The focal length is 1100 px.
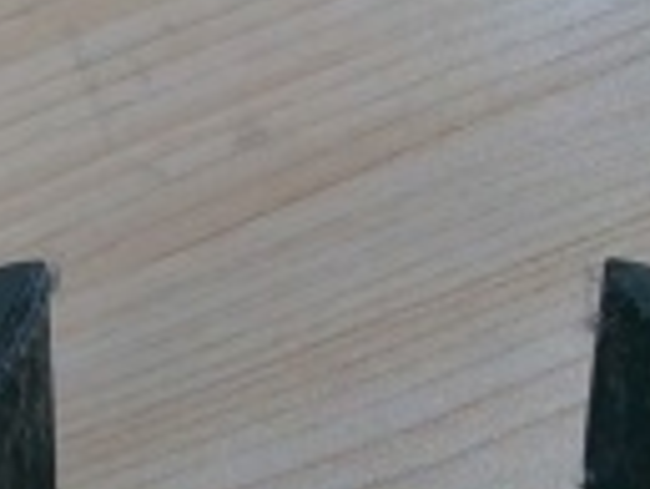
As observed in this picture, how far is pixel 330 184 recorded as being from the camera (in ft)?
0.547

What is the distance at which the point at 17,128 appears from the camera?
0.180m

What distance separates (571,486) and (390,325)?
0.105ft

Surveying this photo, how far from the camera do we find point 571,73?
0.176 m

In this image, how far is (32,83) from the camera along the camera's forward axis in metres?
0.187

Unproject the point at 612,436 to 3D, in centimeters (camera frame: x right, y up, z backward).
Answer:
(2.5, -1.7, -10.0)

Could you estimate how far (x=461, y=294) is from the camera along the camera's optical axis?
15.2 centimetres

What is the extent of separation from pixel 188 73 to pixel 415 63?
1.48 inches

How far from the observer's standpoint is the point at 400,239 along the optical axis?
159 mm

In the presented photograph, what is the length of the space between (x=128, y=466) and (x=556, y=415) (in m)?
0.055

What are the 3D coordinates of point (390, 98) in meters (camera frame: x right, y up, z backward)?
(0.010, 0.023, -0.176)

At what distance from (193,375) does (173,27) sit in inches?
2.82

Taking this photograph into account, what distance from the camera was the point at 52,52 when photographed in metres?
0.191

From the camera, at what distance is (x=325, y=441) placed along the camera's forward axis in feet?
0.461

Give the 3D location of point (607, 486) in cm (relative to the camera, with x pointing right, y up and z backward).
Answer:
(3.0, -2.6, -12.0)

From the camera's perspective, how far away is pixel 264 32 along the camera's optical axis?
0.618 feet
